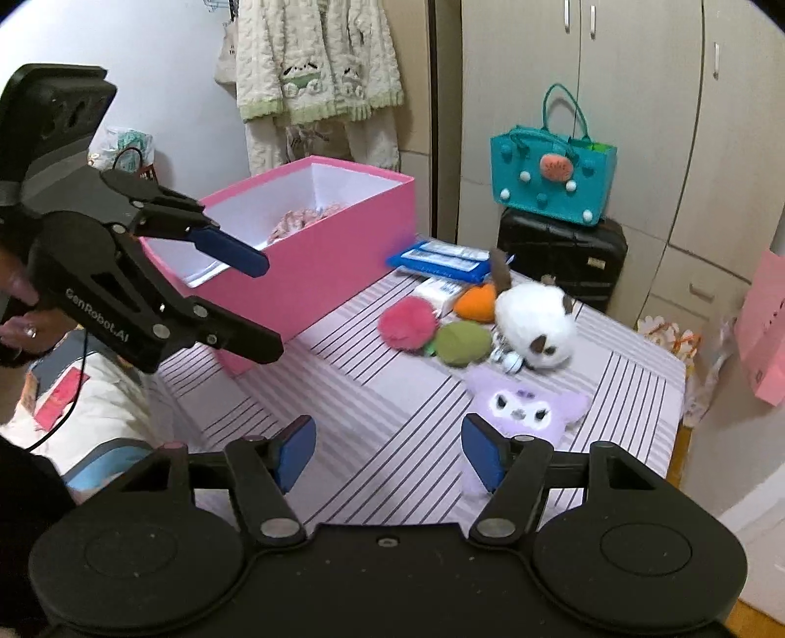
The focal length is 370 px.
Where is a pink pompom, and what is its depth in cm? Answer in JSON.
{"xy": [407, 324], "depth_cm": 32.1}
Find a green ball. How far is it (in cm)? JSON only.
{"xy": [464, 344], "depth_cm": 30.9}
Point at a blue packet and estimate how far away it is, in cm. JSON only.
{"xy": [442, 258], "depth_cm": 39.2}
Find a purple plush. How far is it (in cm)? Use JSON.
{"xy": [525, 408], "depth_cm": 24.8}
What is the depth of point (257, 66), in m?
0.728
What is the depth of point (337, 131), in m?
1.280
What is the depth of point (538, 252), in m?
0.859
